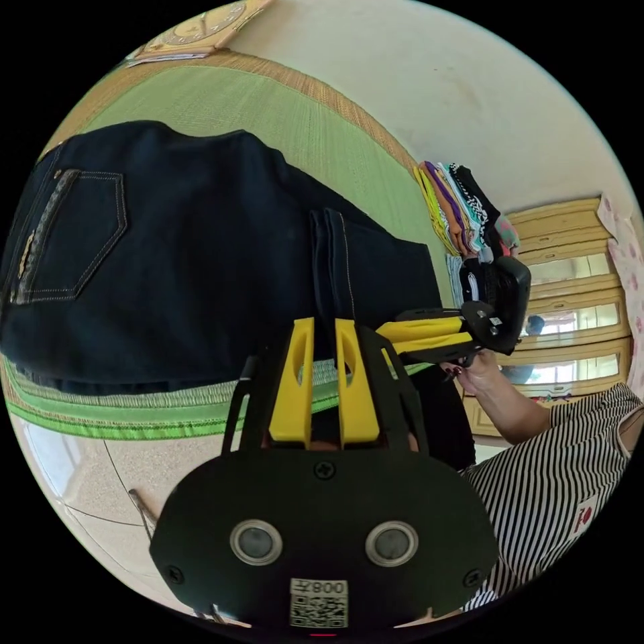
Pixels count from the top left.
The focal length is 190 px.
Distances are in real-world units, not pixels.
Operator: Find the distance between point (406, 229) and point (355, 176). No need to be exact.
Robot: Close to 22 centimeters.
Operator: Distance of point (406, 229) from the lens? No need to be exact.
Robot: Roughly 47 centimeters from the viewpoint.
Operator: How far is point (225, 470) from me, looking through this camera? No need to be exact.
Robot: Depth: 4 centimeters.
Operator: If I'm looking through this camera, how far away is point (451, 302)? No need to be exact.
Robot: Somewhere near 67 centimeters.
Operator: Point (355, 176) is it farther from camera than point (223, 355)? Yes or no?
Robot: Yes
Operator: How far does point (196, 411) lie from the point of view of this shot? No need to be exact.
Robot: 13 centimeters from the camera.
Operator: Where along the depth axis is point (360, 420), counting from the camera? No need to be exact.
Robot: Looks like 7 centimeters.
